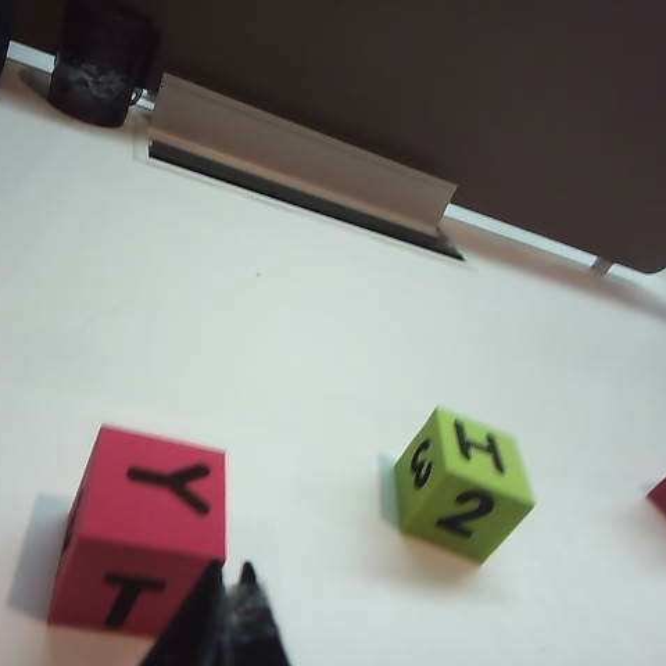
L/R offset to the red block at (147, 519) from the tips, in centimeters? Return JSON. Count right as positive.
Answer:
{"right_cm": -4.0}
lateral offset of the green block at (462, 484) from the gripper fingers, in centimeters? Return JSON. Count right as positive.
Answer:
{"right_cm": 9.3}
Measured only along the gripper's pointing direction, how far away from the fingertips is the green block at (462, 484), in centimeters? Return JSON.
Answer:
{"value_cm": 17.4}
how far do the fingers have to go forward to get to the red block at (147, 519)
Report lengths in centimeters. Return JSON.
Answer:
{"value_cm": 9.1}
